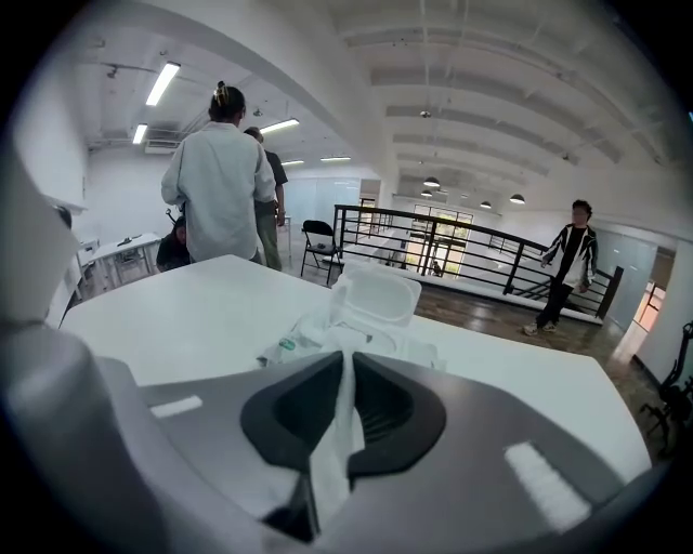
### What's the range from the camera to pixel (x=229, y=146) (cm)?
46.7 centimetres

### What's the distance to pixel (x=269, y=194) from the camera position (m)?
0.708 metres

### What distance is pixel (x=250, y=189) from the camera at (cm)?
60.2 centimetres

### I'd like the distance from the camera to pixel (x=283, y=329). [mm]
240 millimetres

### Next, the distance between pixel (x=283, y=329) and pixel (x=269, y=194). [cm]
72.7 centimetres

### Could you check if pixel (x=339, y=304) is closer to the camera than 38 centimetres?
yes

